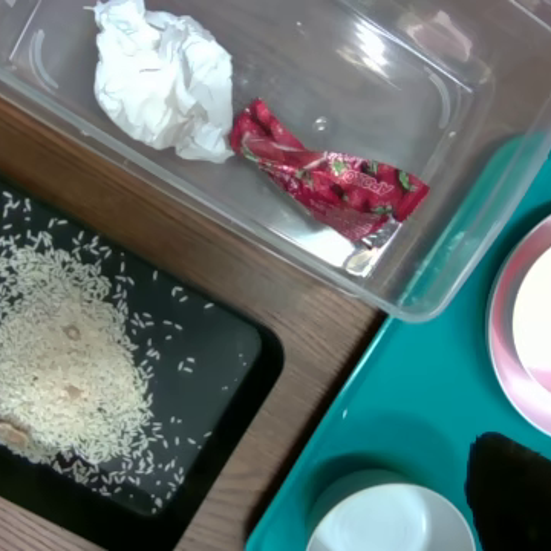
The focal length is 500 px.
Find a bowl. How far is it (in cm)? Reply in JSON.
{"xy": [378, 513], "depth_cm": 37.4}
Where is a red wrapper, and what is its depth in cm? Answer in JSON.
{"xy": [355, 192], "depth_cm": 30.6}
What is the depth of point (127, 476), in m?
0.366
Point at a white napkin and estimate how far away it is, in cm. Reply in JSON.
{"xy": [164, 61], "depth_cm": 30.6}
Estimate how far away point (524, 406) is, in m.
0.361
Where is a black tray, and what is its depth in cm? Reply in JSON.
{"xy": [211, 398], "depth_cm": 36.5}
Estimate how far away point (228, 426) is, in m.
0.365
